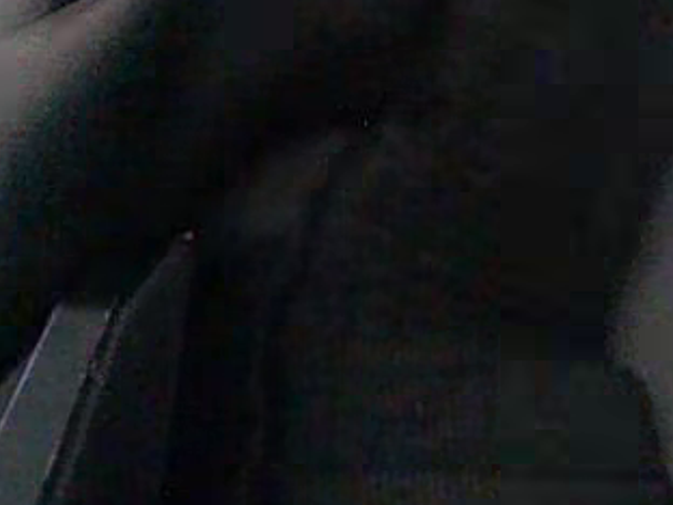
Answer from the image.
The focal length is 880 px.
Prompt: What distance is pixel 402,469 from the camera at? Use centimetres.
Response: 9.9

Prompt: Checking: how far is pixel 316,374 from my camera right now? Use centimetres.
Response: 10.3

Prompt: Which would the camera see as farther away: the cloth at 363,199 or pixel 132,89?
Response: cloth at 363,199

Prompt: Estimate the distance between the camera and pixel 262,309. Use centimetres.
Response: 10.4

Prompt: Find the distance between pixel 307,24 and the camera. Use centimetres.
Response: 10.4

Prompt: Looking at this photo, what's the depth of pixel 242,132? Use centimetres.
Response: 10.3

Prompt: From the camera, how far is pixel 184,50? Use centimetres.
Response: 9.4

